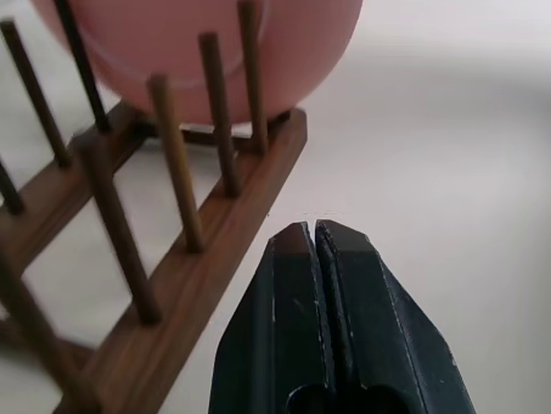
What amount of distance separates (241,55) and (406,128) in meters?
0.12

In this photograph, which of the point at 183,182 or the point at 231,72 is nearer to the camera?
the point at 183,182

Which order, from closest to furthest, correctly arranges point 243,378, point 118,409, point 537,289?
point 243,378
point 118,409
point 537,289

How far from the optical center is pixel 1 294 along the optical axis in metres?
0.11

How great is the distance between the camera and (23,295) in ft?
0.36

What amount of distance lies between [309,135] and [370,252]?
0.721 feet

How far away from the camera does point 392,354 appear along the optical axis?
0.06 meters

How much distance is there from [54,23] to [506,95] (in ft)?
0.92

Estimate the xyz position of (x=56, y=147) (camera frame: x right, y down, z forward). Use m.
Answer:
(-0.113, -0.031, 0.245)

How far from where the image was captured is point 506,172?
25.6 cm

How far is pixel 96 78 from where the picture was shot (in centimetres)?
27.1

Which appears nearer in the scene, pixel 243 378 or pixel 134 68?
pixel 243 378

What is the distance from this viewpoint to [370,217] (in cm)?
23.6

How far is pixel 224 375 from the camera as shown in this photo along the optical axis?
0.07 m

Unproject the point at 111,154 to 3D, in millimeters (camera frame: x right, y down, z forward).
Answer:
(-93, -30, 270)

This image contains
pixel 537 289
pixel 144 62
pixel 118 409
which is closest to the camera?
pixel 118 409

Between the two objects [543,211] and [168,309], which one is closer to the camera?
[168,309]

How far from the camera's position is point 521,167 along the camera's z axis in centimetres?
25.9

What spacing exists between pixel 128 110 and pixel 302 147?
10.8cm

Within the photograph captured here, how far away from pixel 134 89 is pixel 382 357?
9.36 inches

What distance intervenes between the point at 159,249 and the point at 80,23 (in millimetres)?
128

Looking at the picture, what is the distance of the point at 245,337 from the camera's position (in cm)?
6.9

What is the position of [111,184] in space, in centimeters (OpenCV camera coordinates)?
(-4.6, -0.6, 13.3)
